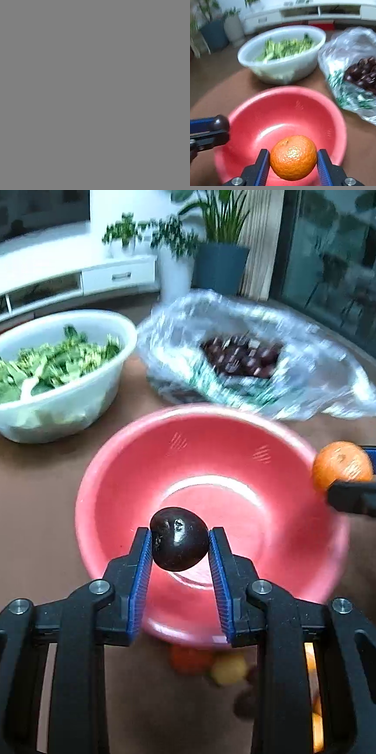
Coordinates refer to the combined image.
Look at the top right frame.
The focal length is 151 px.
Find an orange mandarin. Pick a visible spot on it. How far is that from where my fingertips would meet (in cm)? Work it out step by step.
Where the fingertips would meet: pixel (293, 156), depth ≈ 12.9 cm
Orange mandarin: pixel (293, 157), depth ≈ 11.1 cm
Ahead = object depth − fingertip depth = 11.1 − 12.9 = -1.8 cm
Right of the fingertips ≈ 0.0 cm
Down from the fingertips ≈ -0.4 cm
Straight-line distance = √(ahead² + right² + down²) = √((-1.8)² + 0.0² + (-0.4)²) = 1.8 cm
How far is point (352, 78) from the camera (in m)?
0.295
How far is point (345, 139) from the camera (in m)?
0.175
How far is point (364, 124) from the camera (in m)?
0.248
